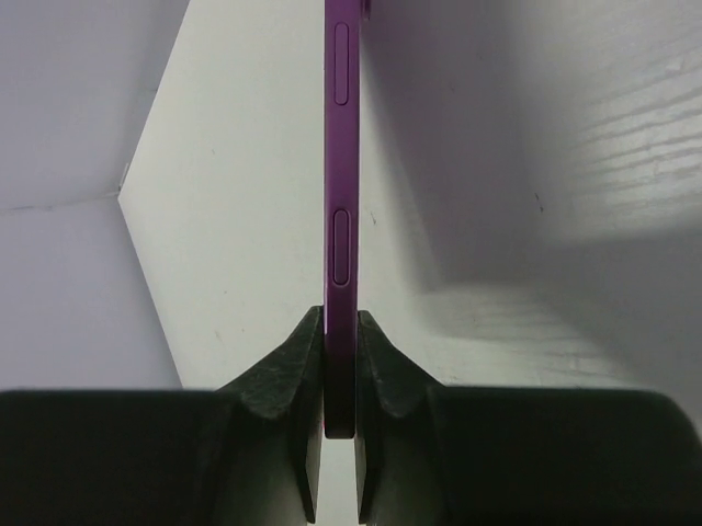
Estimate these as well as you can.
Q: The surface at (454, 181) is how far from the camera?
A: 13.6 cm
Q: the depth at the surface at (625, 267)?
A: 10.1 cm
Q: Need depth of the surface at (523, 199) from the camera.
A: 11.7 cm
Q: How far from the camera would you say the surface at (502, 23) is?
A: 10.8 cm
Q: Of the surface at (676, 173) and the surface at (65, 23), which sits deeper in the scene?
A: the surface at (65, 23)
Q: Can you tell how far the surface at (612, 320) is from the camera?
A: 10.7 cm
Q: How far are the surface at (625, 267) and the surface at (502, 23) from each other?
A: 6.8 cm
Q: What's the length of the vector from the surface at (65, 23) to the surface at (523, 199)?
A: 34.0 cm
